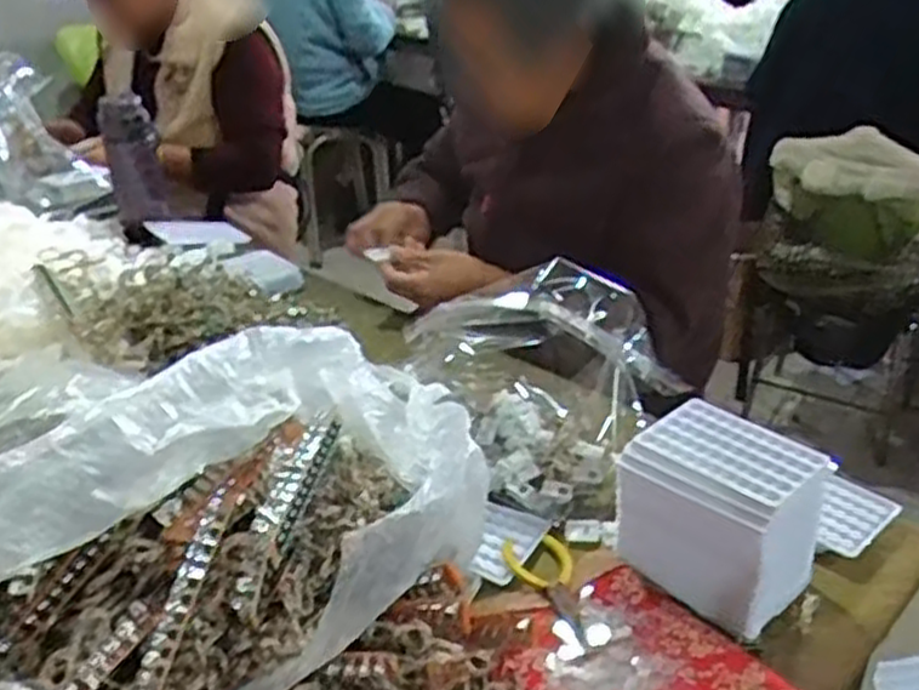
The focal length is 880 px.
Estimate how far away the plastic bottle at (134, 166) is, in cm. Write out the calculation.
Endpoints: (119, 93), (148, 221)
Real size ≈ 19.2 cm
Size in pixels = √((148 − 119)² + (221 − 93)²) = 131 px
Distance = focal length × real size / size in pixels = 880 × 19.2 / 131 = 129.0 cm
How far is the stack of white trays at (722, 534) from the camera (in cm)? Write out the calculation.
Endpoints: (616, 478), (813, 564)
Real size ≈ 16.5 cm
Size in pixels = √((813 − 616)² + (564 − 478)²) = 215 px
Distance = focal length × real size / size in pixels = 880 × 16.5 / 215 = 67.5 cm
